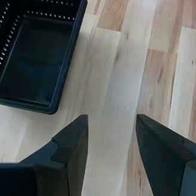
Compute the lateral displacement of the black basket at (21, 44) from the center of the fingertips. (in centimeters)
Left 12.2 centimeters.
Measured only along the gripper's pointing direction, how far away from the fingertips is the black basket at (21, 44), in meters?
0.192 meters.
